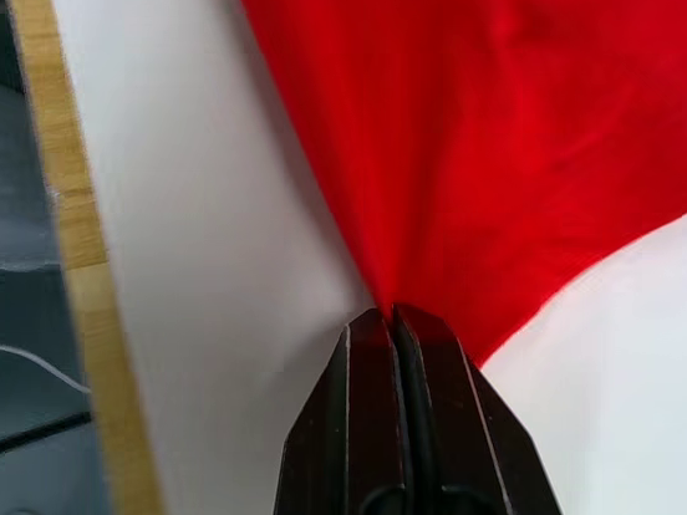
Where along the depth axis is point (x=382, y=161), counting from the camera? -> About 9.8 centimeters
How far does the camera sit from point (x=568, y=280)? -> About 10.9 centimeters
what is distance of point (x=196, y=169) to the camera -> About 10.3 centimeters
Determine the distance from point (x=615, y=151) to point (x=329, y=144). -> About 7.0 centimeters
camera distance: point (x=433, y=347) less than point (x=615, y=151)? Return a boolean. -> True
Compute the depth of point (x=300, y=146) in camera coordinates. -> About 10.3 centimeters
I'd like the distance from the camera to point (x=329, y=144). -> About 9.7 centimeters
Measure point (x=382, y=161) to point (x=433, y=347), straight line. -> About 4.1 centimeters
